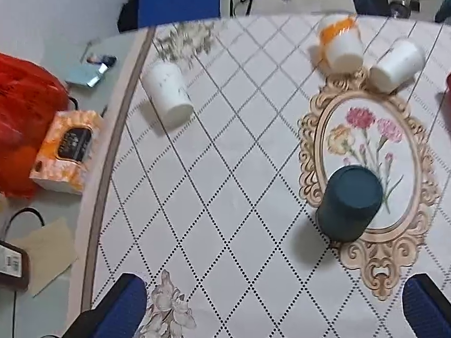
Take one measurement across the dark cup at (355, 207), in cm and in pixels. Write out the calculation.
Real size ≈ 6.1 cm
Edge pixels: (324, 192), (373, 216)
Size in the image = √((373 − 324)² + (216 − 192)²) = 55 px
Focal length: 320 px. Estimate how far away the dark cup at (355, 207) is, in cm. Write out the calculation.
Depth = focal length × real size / size in the image = 320 × 6.1 / 55 = 35.5 cm
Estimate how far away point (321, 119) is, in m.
0.499
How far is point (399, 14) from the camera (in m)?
1.549
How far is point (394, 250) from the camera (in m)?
0.408
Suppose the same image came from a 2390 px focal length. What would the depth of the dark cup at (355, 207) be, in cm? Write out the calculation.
Depth = focal length × real size / size in the image = 2390 × 6.1 / 55 = 265.1 cm
